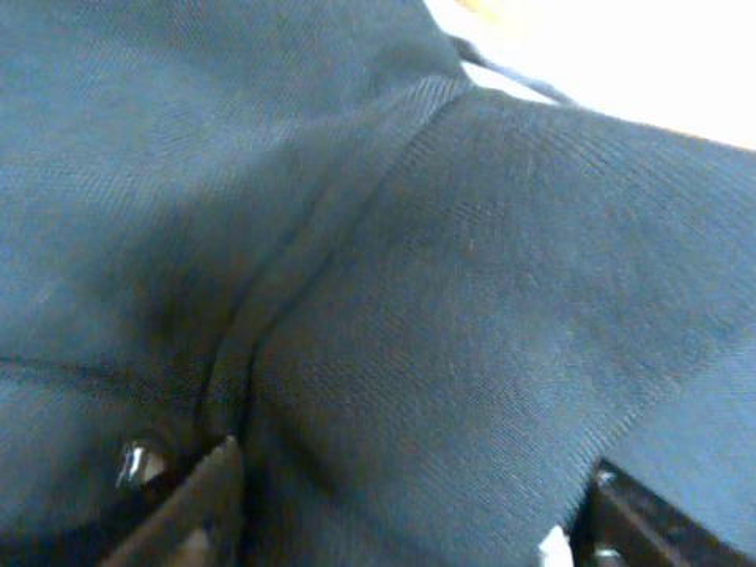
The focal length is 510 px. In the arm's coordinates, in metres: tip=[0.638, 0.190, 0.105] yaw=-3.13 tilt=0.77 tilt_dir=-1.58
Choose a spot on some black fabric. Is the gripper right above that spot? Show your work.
Black fabric: at (257, 237)
Where the gripper would land: (399, 465)
Offset right in the picture: about -0.030 m
Offset up in the picture: about 0.042 m
Picture right, in the arm's axes = (cos(yaw), sin(yaw)) = (cos(-3.13), sin(-3.13)) = (-1.000, -0.012)
Picture up, in the arm's axes = (-sin(yaw), cos(yaw)) = (0.012, -1.000)
Move = offset right * picture right + offset up * picture up = -0.030 * (-1.000, -0.012) + 0.042 * (0.012, -1.000) = (0.031, -0.042) m
Target = tip + move = (0.638, 0.190) + (0.031, -0.042) = (0.669, 0.148) m
Length of the move = sqrt(0.031^2 + (-0.042)^2) = 0.052 m
Lined up (within 0.02 m)? 0.052 >= 0.02, so no
